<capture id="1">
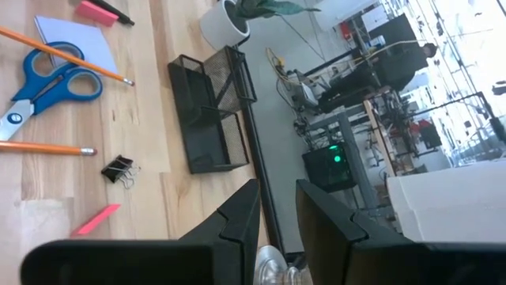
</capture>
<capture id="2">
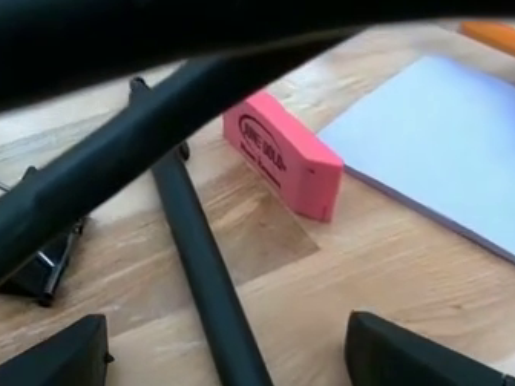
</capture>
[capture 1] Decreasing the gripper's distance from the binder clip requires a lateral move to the left.
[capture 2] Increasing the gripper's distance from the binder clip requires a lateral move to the right.
